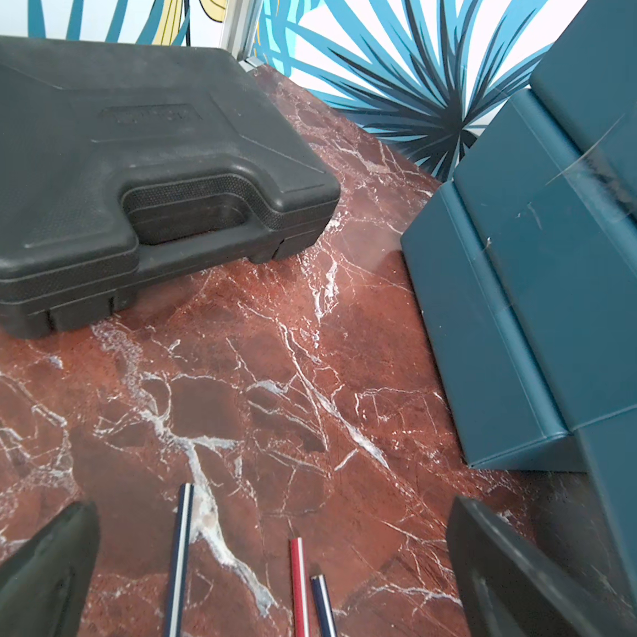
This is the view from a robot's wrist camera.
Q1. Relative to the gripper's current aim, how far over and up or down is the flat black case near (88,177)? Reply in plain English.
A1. 100mm to the left and 56mm up, then it's aligned.

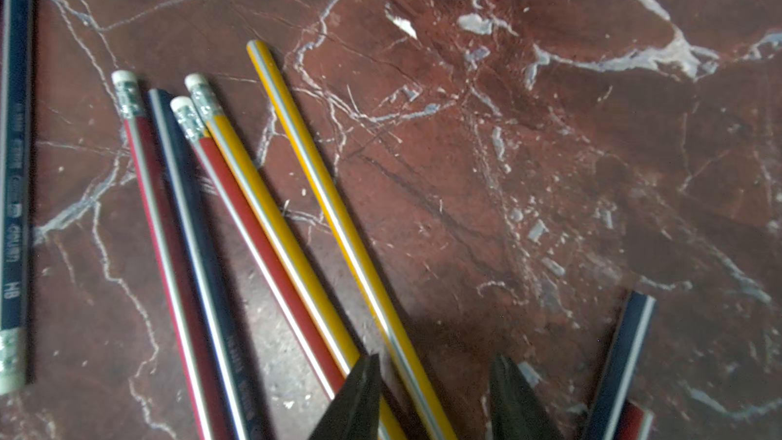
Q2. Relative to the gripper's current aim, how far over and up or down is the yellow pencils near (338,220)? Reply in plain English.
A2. 34mm to the left and 26mm up, then it's aligned.

